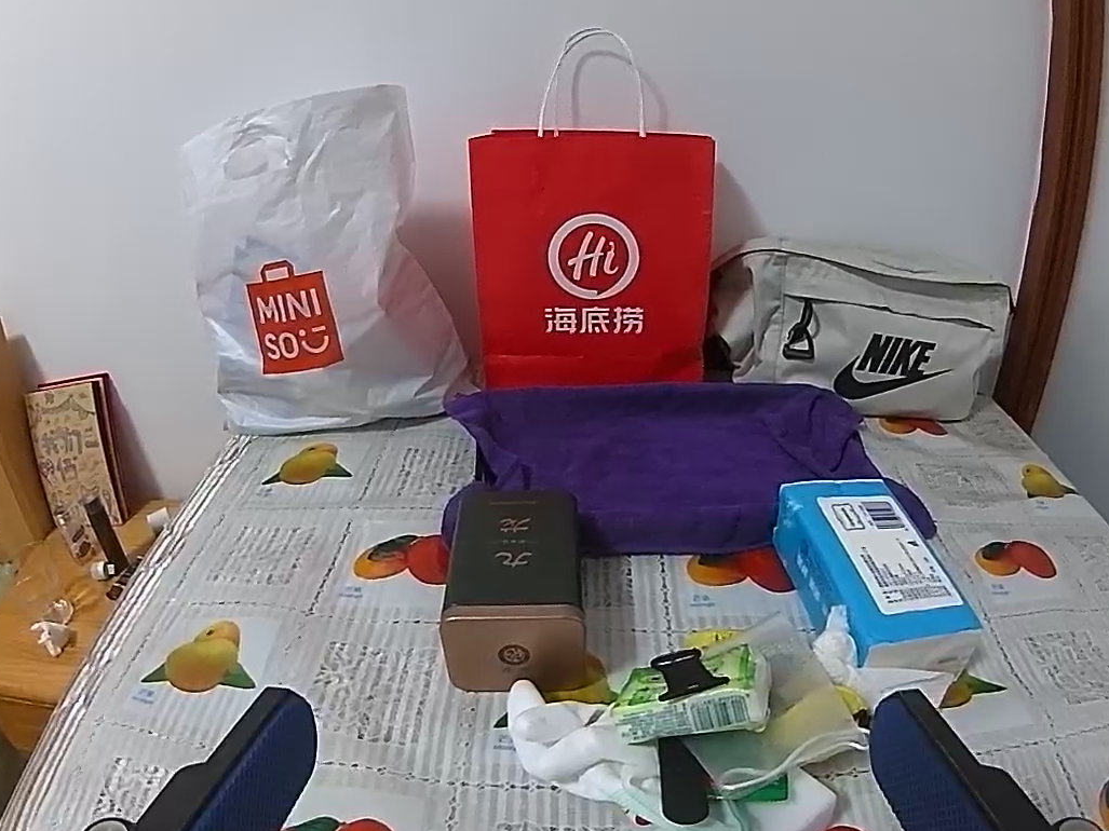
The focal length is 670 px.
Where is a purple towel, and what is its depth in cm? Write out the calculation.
Pixel: (668, 468)
Edges: (482, 468), (875, 468)
Span in the image = 875 − 482 = 393 px
Real span ≈ 33.9 cm
Depth = focal length × real span ÷ span in the image = 670 × 33.9 ÷ 393 = 57.8 cm
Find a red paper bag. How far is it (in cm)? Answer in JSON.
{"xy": [591, 225], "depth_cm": 58.1}
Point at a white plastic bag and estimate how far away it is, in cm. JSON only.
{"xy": [333, 327], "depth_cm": 53.8}
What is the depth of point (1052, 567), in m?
0.479
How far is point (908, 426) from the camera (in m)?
0.677
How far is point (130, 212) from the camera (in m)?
0.614
